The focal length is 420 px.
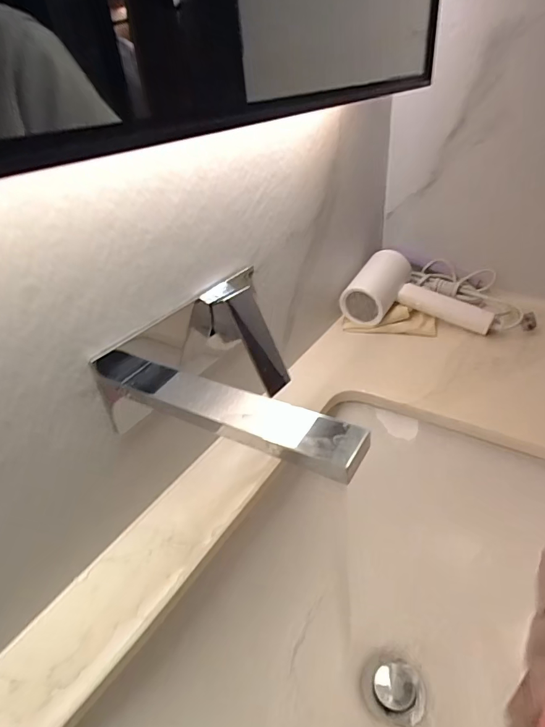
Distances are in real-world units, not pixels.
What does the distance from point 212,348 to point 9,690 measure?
0.31m

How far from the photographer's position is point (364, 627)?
44.1 centimetres

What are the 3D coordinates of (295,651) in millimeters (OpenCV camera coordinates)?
(23, 287, 419)

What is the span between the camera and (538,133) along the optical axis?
1.994 feet

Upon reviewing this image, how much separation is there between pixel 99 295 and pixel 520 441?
454 mm

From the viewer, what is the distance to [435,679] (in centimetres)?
40.3

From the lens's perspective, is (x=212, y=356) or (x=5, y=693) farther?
(x=212, y=356)

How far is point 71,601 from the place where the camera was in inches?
13.51

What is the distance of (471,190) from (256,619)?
69.8cm

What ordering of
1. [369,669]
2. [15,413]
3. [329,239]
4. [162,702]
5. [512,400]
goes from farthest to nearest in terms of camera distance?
[329,239] > [512,400] > [369,669] > [162,702] > [15,413]

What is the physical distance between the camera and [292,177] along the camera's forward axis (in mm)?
480

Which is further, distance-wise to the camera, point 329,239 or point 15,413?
point 329,239

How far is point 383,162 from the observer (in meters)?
0.62

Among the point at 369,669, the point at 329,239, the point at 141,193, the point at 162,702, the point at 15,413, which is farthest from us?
the point at 329,239

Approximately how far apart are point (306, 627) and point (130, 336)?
34.6 centimetres

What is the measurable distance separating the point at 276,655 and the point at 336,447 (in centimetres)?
28.8

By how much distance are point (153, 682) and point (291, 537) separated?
0.19m

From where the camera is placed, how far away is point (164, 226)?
344 mm

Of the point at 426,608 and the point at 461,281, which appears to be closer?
the point at 426,608

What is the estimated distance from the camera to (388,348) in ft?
2.04

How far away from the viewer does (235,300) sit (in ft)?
1.34

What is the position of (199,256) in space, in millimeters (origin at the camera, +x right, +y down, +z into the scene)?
(-67, -99, 389)

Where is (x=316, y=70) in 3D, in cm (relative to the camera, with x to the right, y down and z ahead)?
(10.2, -68.7, 98.6)
